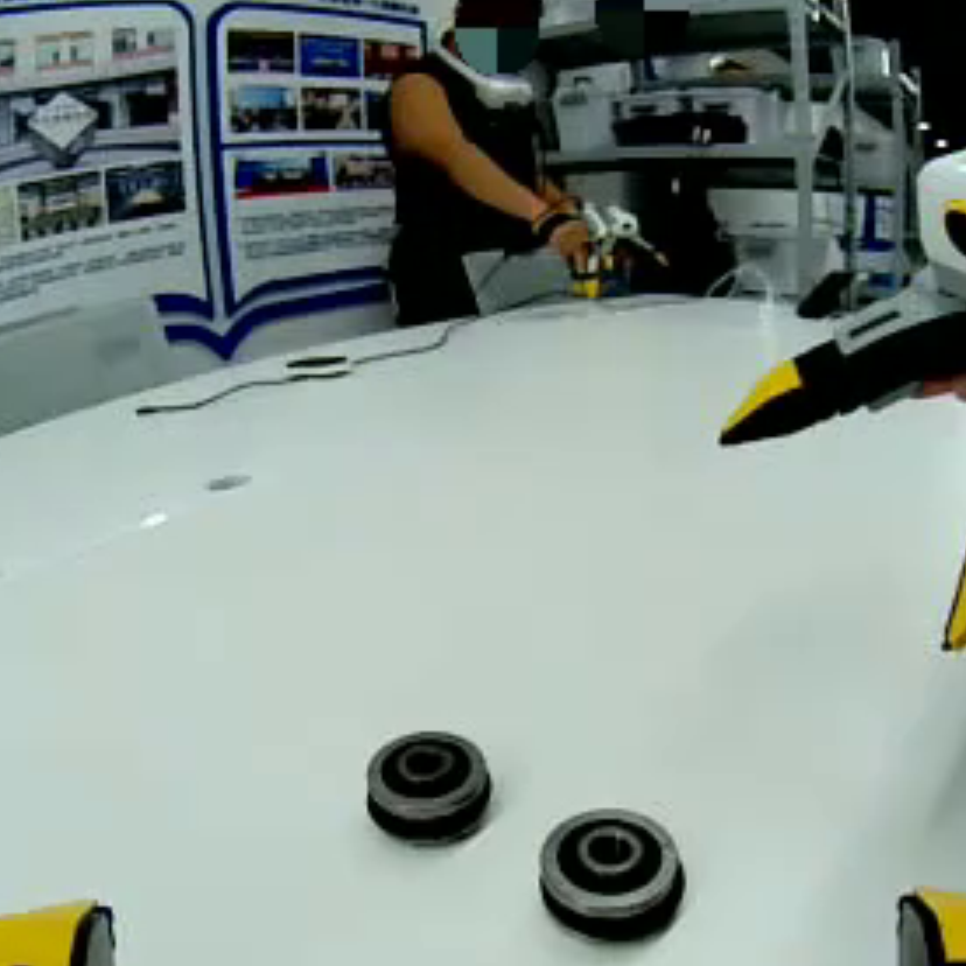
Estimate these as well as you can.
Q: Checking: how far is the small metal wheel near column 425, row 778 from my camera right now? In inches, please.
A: 9.6 inches.
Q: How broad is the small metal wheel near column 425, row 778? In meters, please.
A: 0.040 meters.
